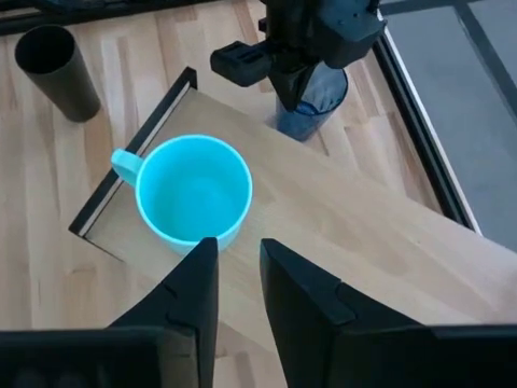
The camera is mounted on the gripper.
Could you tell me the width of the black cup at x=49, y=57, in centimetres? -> about 7.1 centimetres
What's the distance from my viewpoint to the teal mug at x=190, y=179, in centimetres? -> about 32.7 centimetres
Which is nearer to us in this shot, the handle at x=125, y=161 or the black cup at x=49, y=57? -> the handle
